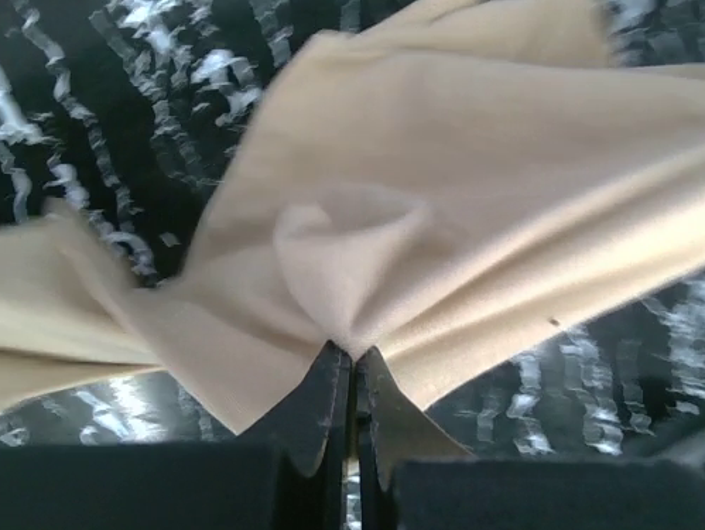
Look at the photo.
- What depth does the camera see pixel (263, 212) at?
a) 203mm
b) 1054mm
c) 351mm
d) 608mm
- c) 351mm
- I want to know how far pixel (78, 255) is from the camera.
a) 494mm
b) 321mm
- b) 321mm
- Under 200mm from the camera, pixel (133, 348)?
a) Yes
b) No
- b) No
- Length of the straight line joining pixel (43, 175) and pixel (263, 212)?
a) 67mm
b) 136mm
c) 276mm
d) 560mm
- b) 136mm
